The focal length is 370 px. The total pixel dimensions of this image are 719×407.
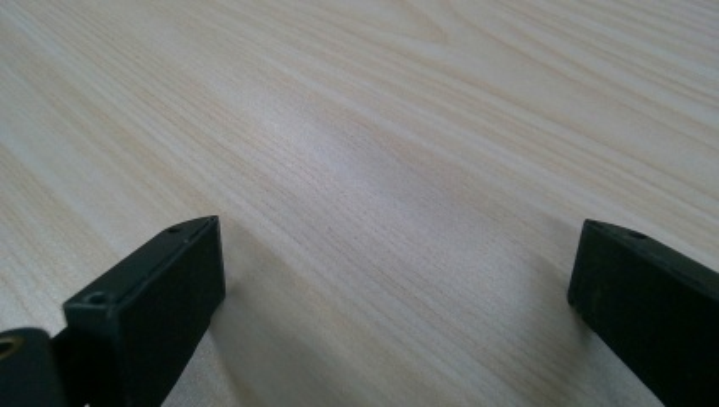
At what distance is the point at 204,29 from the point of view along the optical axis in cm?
14.6

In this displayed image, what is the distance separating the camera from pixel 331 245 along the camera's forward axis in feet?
0.342

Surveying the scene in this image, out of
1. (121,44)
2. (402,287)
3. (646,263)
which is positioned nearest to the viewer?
(646,263)

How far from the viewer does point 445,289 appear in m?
0.098

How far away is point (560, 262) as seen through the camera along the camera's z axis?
0.102 m

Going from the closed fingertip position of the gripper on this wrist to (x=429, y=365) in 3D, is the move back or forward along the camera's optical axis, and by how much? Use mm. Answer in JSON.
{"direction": "back", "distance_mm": 23}

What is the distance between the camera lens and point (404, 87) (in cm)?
13.1

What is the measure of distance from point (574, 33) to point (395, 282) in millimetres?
125

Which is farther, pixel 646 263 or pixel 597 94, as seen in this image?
pixel 597 94

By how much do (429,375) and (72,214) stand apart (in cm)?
11.2

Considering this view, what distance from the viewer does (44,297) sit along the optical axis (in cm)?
9.8

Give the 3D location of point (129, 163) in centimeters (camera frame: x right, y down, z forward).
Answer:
(-7.3, -1.3, 11.7)

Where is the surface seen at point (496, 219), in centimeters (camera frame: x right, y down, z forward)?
(4.0, 0.5, 10.8)

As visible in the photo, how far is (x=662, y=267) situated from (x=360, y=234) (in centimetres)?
6.7

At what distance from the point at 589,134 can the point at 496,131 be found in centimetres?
3.1

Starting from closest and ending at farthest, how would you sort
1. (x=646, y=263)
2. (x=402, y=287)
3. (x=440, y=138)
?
(x=646, y=263) < (x=402, y=287) < (x=440, y=138)

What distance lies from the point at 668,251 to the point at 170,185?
0.125 metres

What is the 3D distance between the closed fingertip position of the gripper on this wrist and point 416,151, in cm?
2.6

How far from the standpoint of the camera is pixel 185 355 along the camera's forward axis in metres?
0.066

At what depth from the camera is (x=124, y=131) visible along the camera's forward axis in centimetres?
12.3

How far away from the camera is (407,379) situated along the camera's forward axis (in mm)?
88

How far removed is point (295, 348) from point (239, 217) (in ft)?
0.134

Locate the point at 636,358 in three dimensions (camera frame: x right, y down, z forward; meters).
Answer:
(0.051, 0.029, 0.068)

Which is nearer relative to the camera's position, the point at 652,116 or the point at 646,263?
the point at 646,263

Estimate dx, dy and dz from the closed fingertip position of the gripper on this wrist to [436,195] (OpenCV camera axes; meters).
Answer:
(0.015, -0.009, -0.001)

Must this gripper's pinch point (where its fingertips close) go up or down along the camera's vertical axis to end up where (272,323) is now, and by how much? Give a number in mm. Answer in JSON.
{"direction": "down", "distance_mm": 24}
